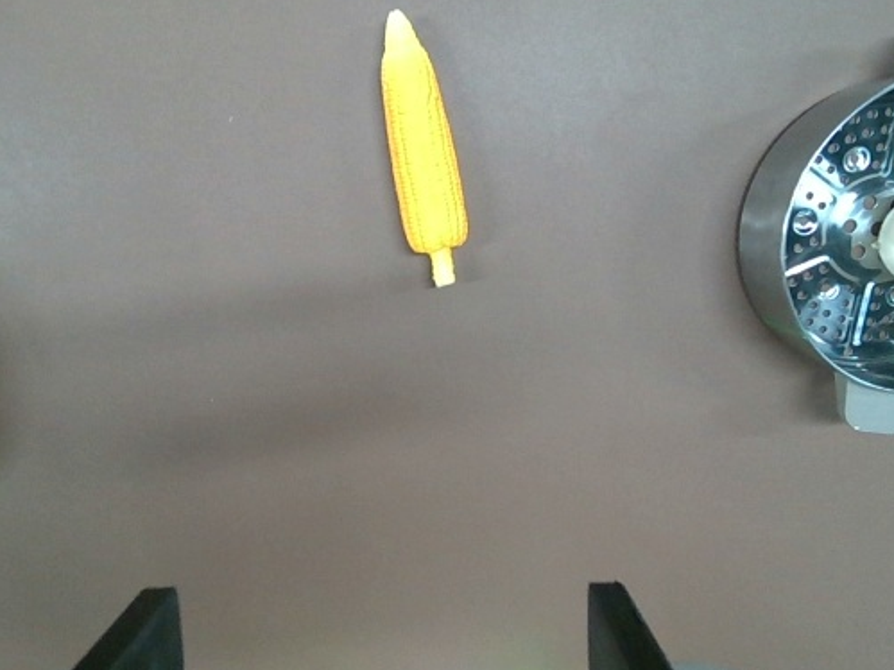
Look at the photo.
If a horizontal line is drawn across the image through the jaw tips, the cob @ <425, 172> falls above it.
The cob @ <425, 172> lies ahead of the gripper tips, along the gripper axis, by 38.0 cm.
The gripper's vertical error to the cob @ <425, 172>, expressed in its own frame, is 14.4 cm up.
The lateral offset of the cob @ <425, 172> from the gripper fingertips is 0.9 cm right.
